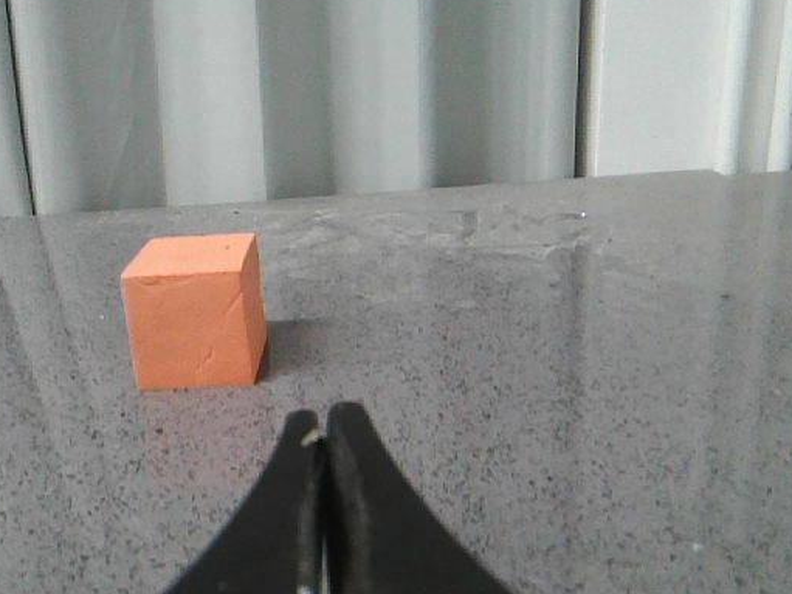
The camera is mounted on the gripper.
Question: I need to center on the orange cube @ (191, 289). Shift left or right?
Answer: Left.

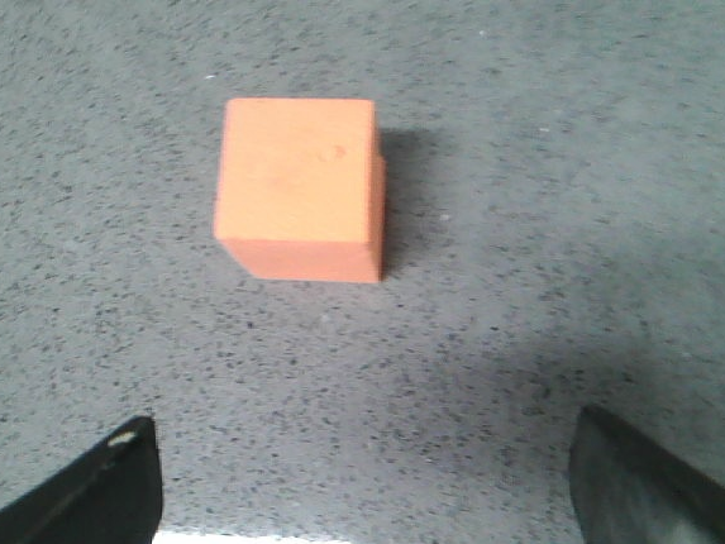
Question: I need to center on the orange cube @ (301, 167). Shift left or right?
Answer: Left.

